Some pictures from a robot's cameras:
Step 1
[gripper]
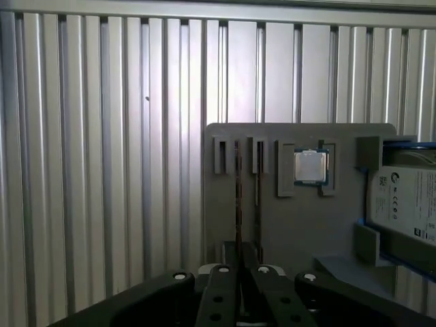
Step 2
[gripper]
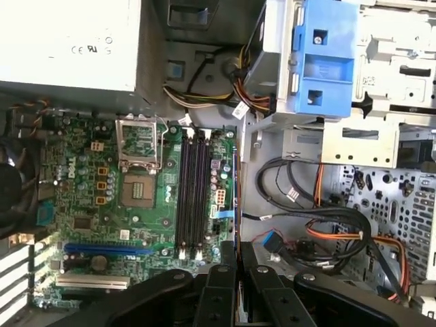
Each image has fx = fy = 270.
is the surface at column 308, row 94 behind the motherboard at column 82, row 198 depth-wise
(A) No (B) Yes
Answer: (A) No
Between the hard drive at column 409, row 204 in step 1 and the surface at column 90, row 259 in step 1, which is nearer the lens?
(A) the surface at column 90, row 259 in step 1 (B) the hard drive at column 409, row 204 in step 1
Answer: (B) the hard drive at column 409, row 204 in step 1
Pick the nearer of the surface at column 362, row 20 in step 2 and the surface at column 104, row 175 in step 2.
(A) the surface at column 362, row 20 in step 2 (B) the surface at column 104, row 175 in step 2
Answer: (A) the surface at column 362, row 20 in step 2
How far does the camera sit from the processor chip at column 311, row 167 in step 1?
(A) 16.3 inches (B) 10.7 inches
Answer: (B) 10.7 inches
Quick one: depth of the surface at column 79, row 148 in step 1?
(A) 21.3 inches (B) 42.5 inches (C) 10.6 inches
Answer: (C) 10.6 inches
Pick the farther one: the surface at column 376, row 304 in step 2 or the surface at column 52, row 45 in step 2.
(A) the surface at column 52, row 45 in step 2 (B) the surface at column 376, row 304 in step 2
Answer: (A) the surface at column 52, row 45 in step 2
